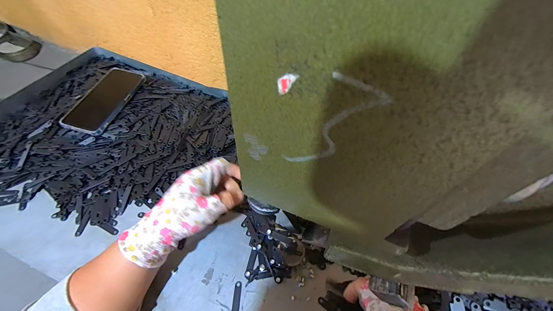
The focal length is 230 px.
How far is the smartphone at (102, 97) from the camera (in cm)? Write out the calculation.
Edges: (76, 130), (135, 72)
Actual size across the view ≈ 16.2 cm
Size in the image = sqrt((135 - 76)^2 + (130 - 72)^2) = 83 px
Distance from the camera = focal length * actual size / size in the image = 230 * 16.2 / 83 = 44.9 cm
